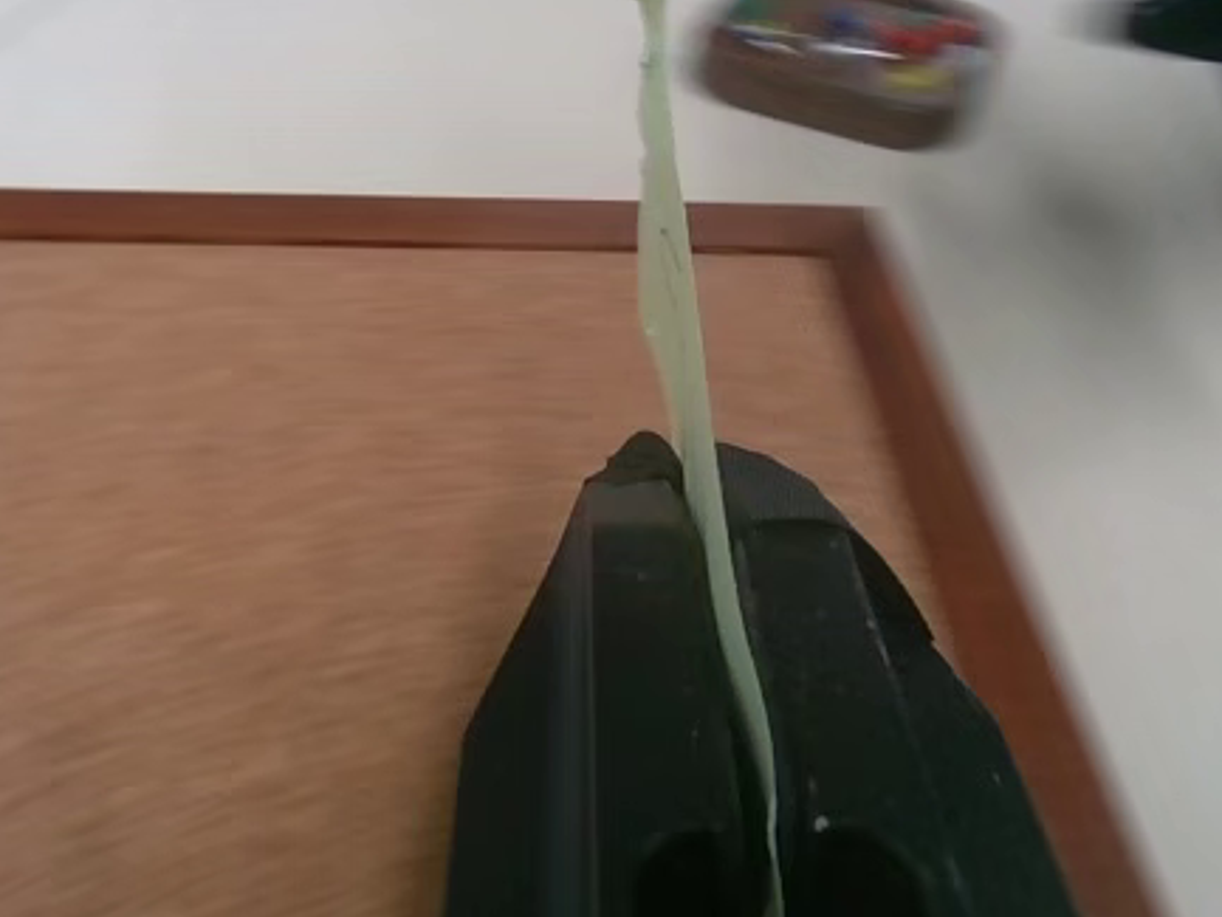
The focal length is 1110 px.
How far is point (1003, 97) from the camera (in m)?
0.353
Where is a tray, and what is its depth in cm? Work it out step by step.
Position in the image: (850, 57)
Edge pixels: (708, 18), (984, 92)
Size in pixels = sqrt((984 - 708)^2 + (92 - 18)^2) = 286 px
True size ≈ 8.7 cm
Depth = focal length * true size / size in pixels = 1110 * 8.7 / 286 = 33.8 cm
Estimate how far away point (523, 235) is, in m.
0.269
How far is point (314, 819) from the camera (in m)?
0.161
